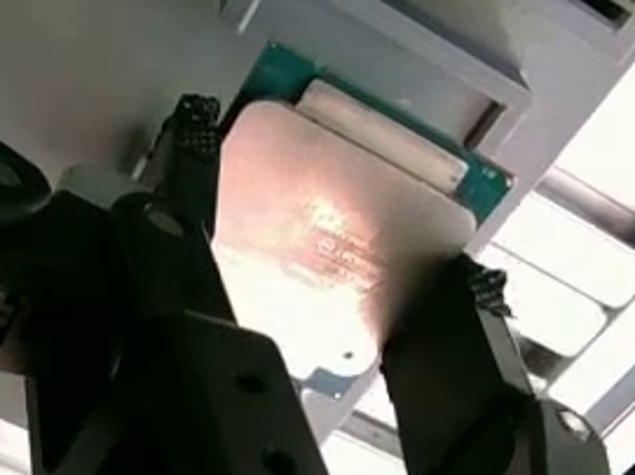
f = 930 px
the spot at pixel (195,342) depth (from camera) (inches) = 3.5
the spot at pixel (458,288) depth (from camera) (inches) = 5.8
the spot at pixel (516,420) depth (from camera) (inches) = 4.9
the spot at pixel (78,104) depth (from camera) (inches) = 7.3
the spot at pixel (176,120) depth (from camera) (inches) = 5.4
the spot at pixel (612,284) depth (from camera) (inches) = 8.6
